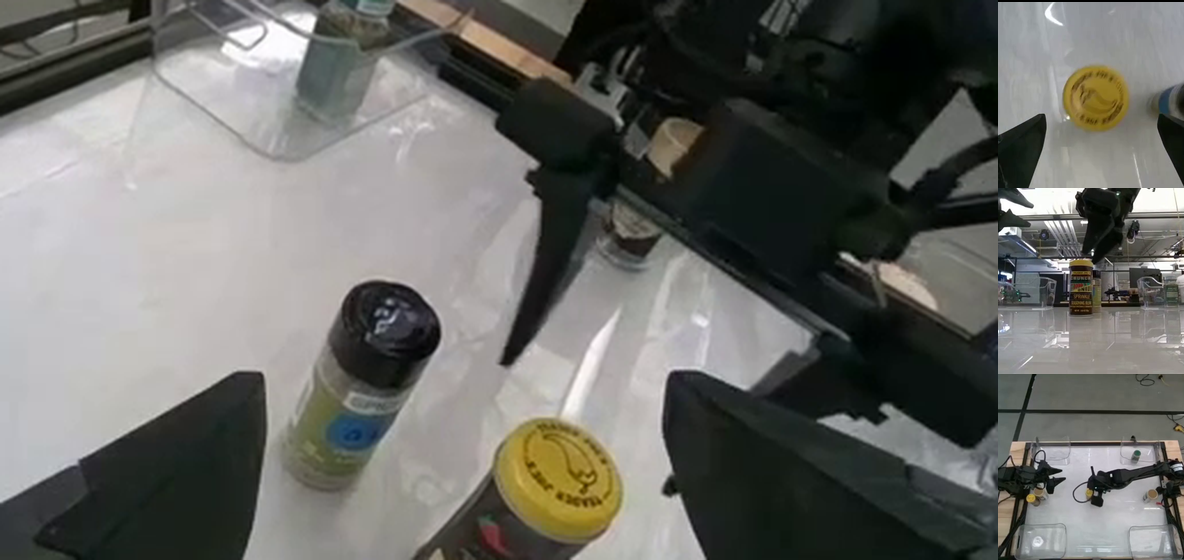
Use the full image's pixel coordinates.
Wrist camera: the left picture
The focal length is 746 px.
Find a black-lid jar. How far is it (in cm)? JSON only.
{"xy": [368, 380], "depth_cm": 30.8}
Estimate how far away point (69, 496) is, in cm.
6.7
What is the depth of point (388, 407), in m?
0.323
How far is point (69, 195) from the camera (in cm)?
44.5
